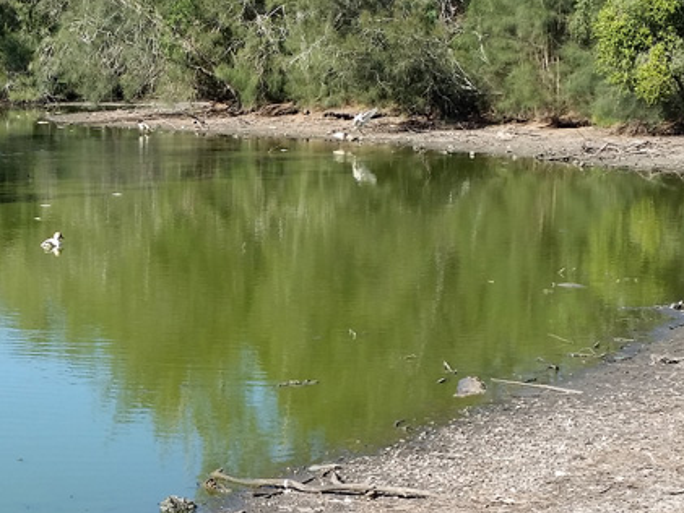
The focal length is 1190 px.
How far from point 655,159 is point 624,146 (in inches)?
95.1

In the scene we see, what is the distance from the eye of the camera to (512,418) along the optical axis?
1010 cm

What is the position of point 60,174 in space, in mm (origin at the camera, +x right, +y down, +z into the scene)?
(-7343, -2146, 30657)

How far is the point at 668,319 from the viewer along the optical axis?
1429 centimetres

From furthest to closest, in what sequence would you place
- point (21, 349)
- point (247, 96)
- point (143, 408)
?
point (247, 96), point (21, 349), point (143, 408)

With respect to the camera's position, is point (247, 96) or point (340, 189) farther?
point (247, 96)

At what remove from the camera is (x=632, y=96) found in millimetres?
36622

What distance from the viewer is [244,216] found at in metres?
24.2

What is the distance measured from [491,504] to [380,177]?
2358 centimetres

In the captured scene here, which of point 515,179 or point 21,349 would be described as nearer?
point 21,349

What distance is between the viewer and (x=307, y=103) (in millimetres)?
47995

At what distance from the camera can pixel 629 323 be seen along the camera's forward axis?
46.3 ft

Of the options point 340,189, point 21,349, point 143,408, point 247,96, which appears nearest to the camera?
point 143,408

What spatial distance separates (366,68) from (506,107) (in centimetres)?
512

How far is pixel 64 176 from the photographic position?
99.5 ft

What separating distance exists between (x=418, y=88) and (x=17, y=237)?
2459 cm

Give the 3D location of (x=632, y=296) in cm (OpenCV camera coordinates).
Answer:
(383, 52, 1592)

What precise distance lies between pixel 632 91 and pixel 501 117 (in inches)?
305

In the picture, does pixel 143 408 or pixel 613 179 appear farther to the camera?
pixel 613 179

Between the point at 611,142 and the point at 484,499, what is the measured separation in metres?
30.0

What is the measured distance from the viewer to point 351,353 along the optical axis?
42.3 ft

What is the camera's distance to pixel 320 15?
42707 millimetres

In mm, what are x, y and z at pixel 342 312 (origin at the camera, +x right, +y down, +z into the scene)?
(-3, 706, 14981)
